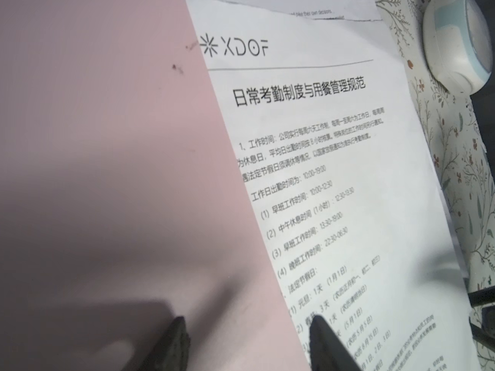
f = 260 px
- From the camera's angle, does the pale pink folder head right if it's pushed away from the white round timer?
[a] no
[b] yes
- [a]
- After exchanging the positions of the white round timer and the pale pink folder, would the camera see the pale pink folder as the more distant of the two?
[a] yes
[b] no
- [a]
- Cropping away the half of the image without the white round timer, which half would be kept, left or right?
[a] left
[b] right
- [b]
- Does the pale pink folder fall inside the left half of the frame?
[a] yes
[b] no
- [a]
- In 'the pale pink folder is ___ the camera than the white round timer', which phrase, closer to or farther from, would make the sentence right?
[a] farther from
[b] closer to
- [b]
